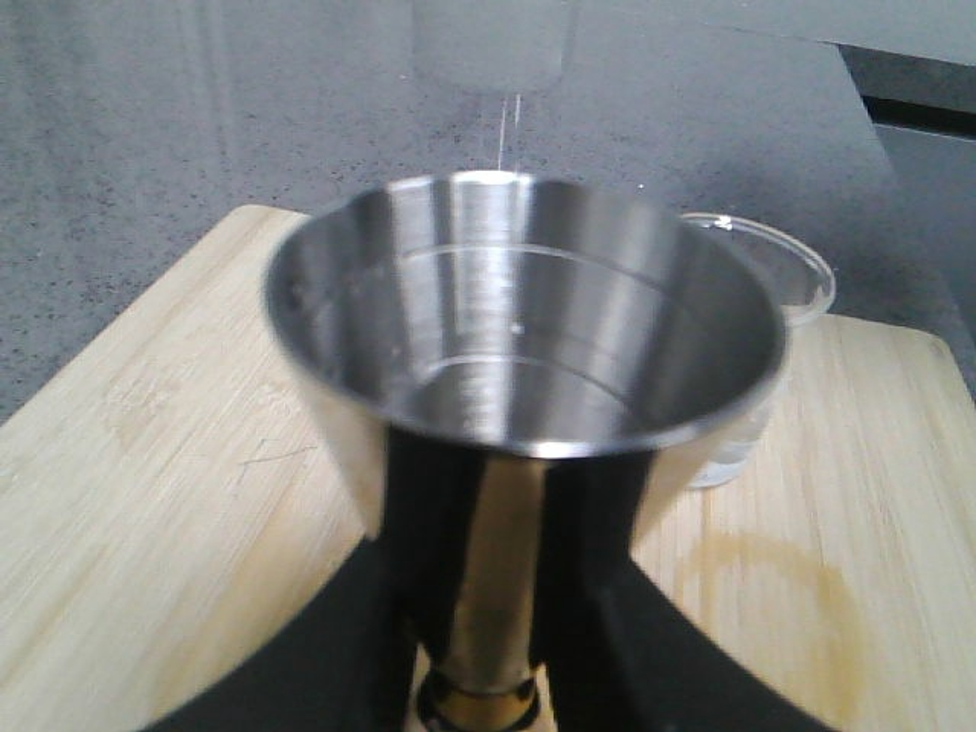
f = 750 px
Query: Left/right offset of the jigger with respect to the end effector in centimetres?
Result: right by 0.4
Query: How much up or down, in tool terms, separates the jaws' aim from the jigger in centimetres?
Result: up by 3.8
Query: How far does the jigger lie from the point of view of this shot in centimetres?
Result: 9.1
